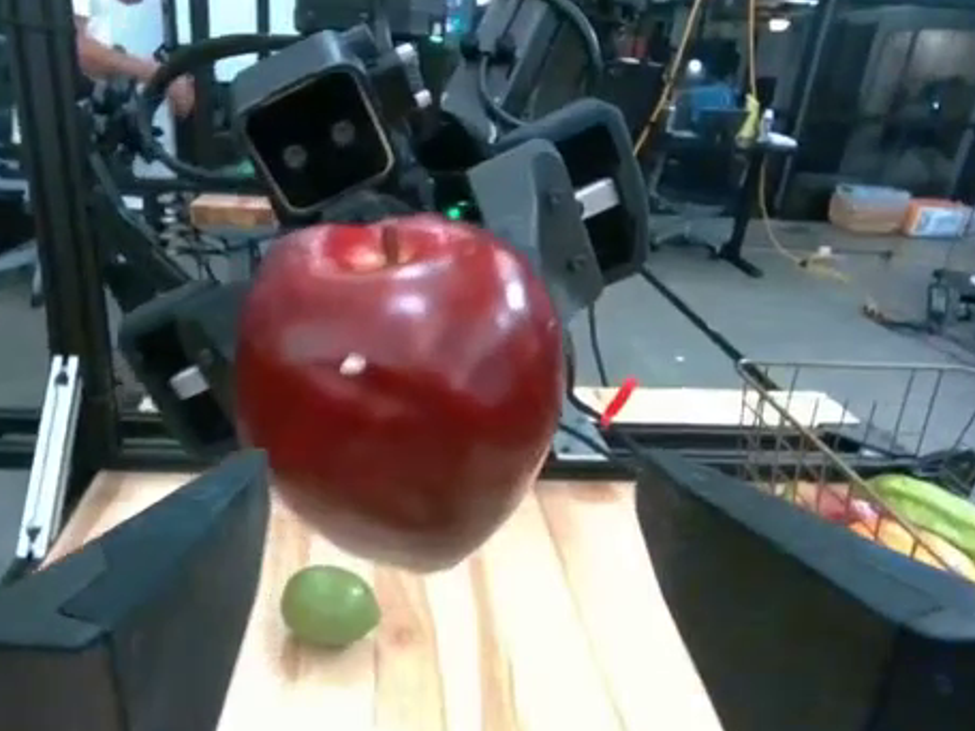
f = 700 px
If a horizontal line sweeps up the photo from its bottom edge, which would it touch first, the red apple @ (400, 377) or the green lime?
The green lime
A scan reads the image's pixels row by row starting from the top. Which does it reach first, the green lime or the red apple?
The red apple
Say the green lime is blown leftward. Does it drift toward the middle or the edge of the image?
The edge
Measuring x from the photo's centre, increasing to the right, is the green lime's horizontal error positive or negative?
Negative
